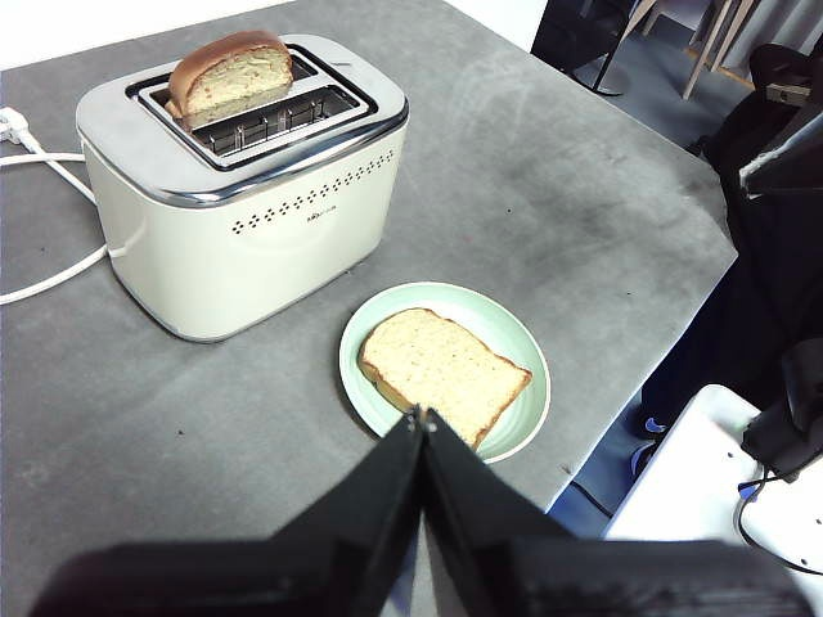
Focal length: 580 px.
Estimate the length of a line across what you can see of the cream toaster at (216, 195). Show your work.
Actual span ≈ 25.7 cm
Opposite edges: (102, 225), (402, 147)
Span in the image = √((402 - 102)² + (225 - 147)²) = 310 px
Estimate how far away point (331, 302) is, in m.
0.586
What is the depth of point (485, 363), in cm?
54.4
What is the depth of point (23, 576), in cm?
38.6
